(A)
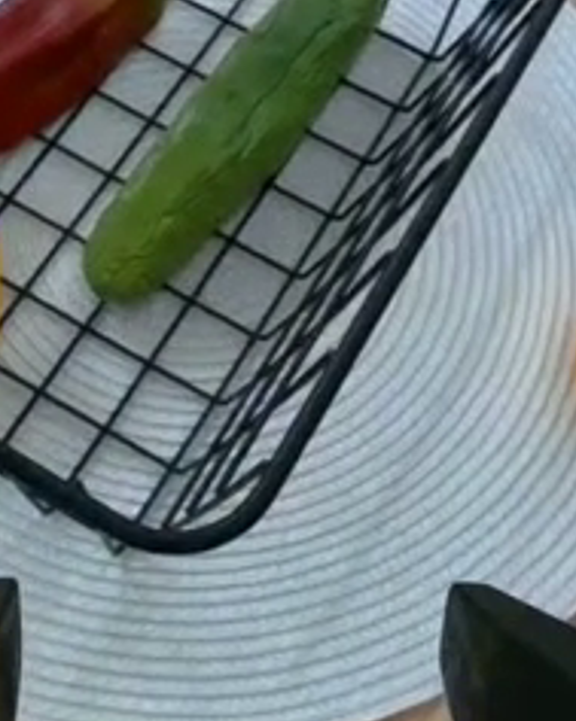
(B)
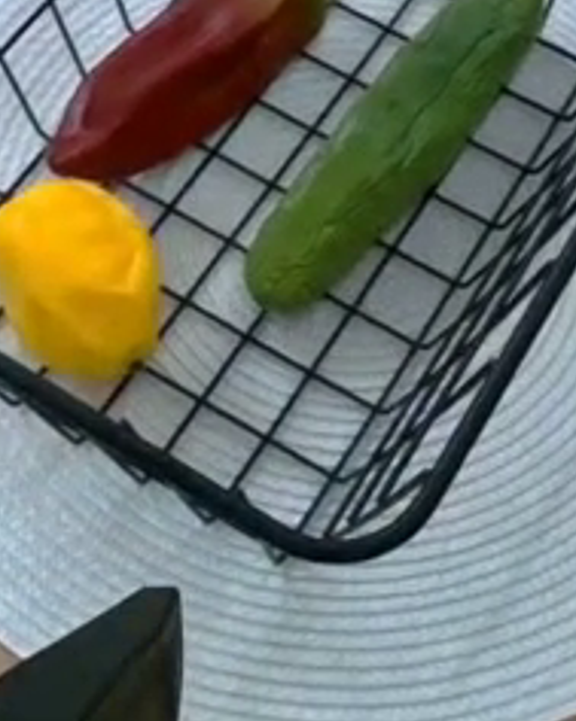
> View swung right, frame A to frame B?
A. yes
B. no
B
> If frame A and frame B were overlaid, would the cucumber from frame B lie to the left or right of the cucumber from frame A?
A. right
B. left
A
